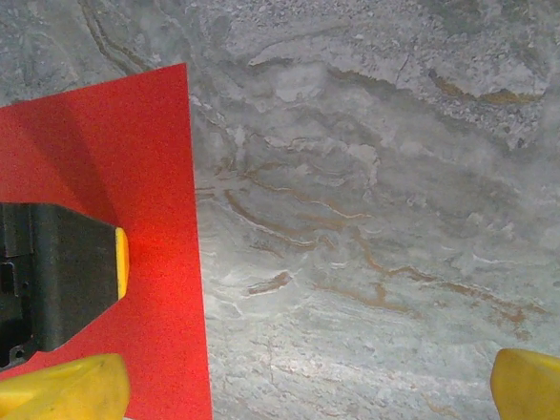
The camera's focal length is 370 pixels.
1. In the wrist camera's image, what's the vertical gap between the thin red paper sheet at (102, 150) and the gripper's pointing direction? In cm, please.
2.3cm up
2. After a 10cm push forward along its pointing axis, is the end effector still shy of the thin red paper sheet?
yes
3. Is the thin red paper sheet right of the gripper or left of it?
left
